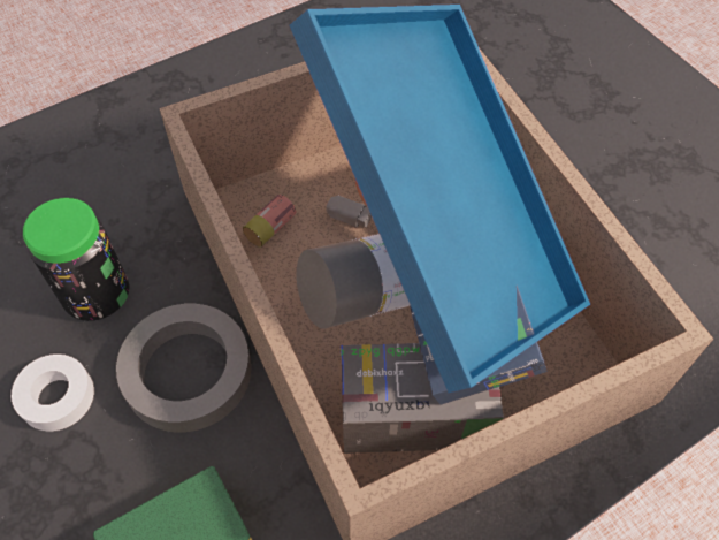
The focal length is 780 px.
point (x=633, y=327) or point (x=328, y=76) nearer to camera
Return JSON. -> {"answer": "point (x=328, y=76)"}
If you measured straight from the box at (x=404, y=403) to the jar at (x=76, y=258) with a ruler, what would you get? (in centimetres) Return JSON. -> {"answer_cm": 29.2}
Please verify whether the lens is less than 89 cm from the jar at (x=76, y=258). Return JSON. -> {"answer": true}
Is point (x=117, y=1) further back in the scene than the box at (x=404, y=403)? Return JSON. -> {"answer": true}
